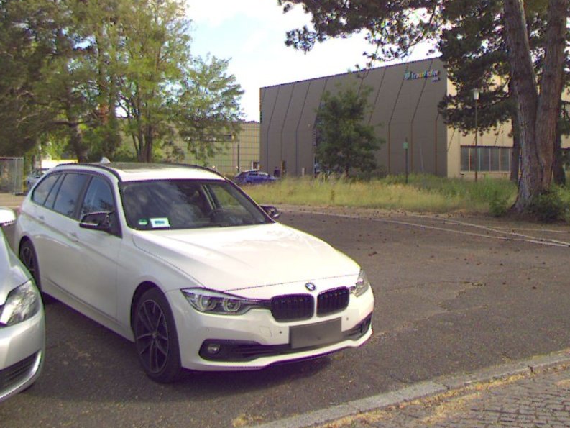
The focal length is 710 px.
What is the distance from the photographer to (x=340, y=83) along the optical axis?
48302mm

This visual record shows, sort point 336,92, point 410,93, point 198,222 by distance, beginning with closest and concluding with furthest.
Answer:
point 198,222, point 336,92, point 410,93

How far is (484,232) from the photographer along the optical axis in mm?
13820

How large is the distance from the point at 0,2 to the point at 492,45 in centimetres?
3285

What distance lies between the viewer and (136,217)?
19.2 ft

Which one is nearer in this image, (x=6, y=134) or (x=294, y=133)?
(x=6, y=134)

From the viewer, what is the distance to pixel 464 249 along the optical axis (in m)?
11.5

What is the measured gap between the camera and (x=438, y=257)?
10507 millimetres

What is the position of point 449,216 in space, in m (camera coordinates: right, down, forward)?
(3.78, 0.05, 16.53)

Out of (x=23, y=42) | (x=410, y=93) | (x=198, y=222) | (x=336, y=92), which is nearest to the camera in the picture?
(x=198, y=222)

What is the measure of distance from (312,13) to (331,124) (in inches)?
1150

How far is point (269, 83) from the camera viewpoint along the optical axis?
76579mm

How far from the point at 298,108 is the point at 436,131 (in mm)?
18911

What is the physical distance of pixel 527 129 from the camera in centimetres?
1786

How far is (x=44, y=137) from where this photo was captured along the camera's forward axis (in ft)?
187

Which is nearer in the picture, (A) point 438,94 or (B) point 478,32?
(B) point 478,32

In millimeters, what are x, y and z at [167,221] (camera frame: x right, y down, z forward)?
(-953, 55, 5743)

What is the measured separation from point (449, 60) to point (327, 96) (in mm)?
8465

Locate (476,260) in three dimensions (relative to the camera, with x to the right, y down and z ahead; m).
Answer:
(2.74, 0.62, 10.36)

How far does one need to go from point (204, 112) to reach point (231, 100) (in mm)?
1907

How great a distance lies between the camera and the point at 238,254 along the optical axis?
515 centimetres

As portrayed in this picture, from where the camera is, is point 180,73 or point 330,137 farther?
point 330,137

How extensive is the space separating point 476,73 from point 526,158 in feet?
84.7
